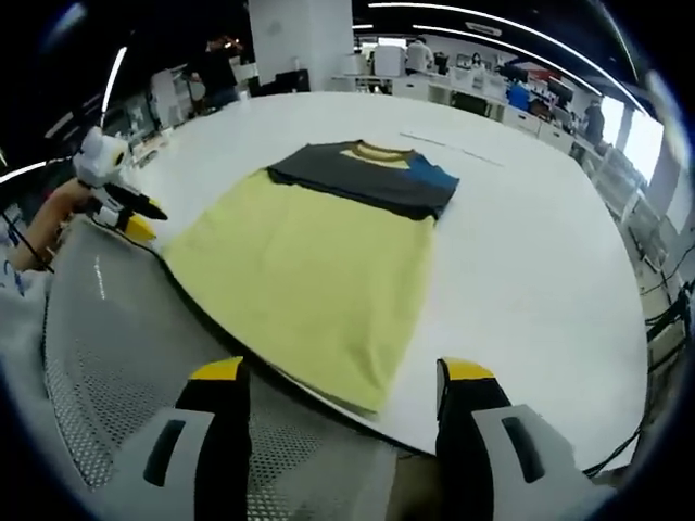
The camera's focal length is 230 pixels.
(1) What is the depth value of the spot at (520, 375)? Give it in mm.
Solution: 153 mm
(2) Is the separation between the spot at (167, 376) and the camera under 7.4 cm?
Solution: nope
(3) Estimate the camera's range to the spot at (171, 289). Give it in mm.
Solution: 251 mm
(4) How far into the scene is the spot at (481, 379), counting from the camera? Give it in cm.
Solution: 7.7 cm
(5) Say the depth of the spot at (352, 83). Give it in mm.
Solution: 2429 mm
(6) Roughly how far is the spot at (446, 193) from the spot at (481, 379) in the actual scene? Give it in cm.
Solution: 31.0 cm
